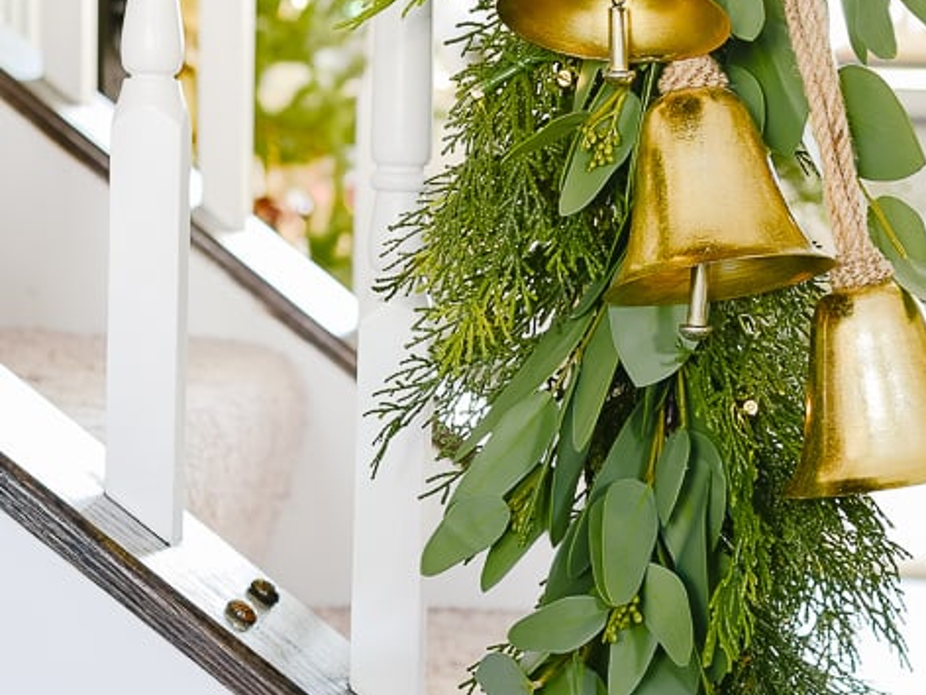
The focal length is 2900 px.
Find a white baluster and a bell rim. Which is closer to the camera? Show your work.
White baluster: at (381, 358), depth ≈ 138.3 cm
Bell rim: at (595, 14), depth ≈ 119.4 cm
Comparison: 119.4 < 138.3
Closer to the camera: bell rim
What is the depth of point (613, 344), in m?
1.237
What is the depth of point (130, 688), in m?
1.362
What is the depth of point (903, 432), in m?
1.196
